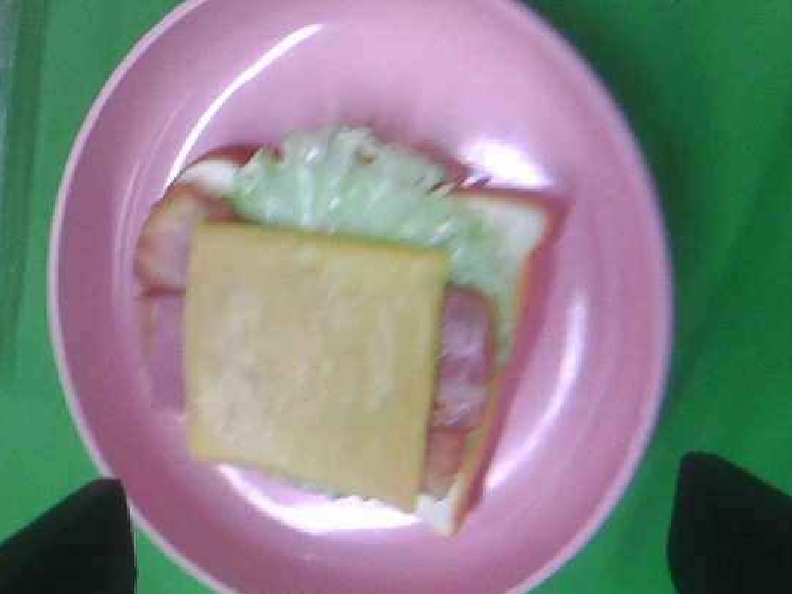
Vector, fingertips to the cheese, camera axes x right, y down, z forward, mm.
(-23, -30, 110)
